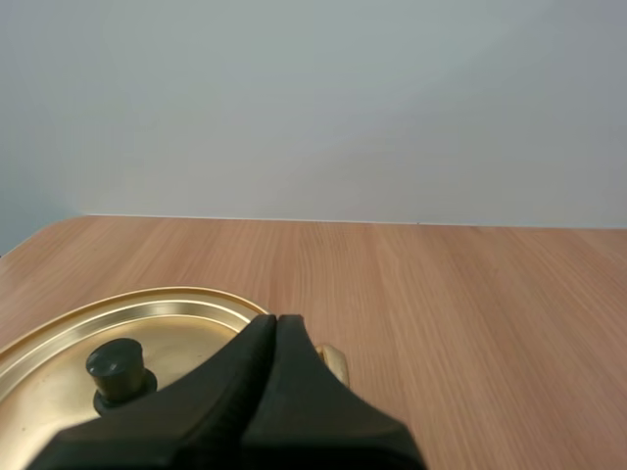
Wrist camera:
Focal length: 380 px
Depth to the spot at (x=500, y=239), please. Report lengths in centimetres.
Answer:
47.5
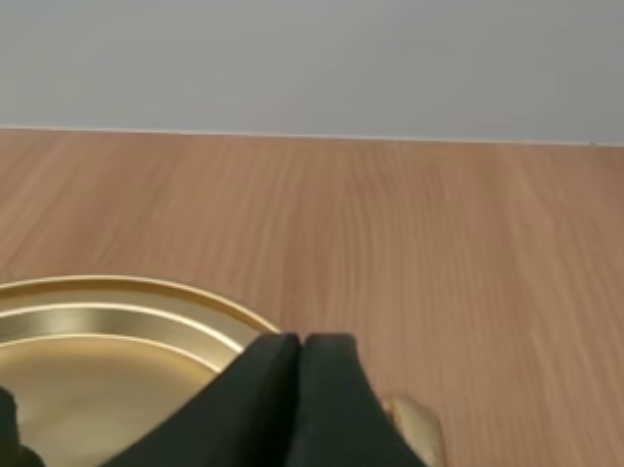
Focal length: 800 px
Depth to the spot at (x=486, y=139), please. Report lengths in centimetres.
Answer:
49.6
